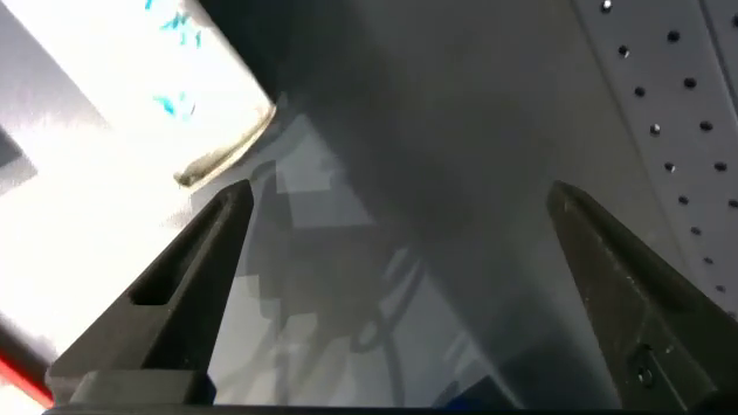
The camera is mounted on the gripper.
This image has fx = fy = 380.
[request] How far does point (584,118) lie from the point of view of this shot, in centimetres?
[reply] 20.0 centimetres
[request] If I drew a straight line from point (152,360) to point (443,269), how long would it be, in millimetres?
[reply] 139 millimetres
